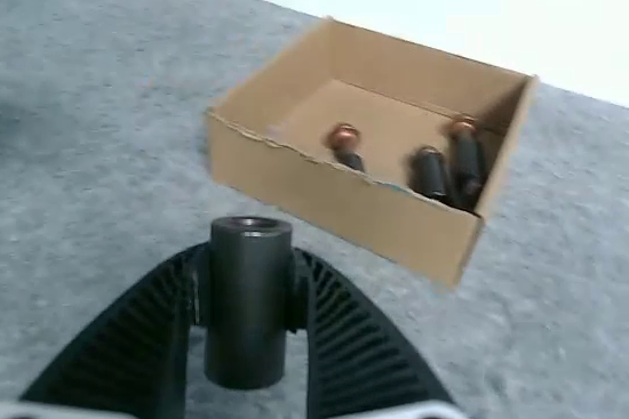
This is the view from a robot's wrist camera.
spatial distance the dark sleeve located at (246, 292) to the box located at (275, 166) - 16.2 cm
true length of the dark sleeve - 3.9 cm
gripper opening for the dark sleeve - 2.3 cm
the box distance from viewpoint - 27.5 cm
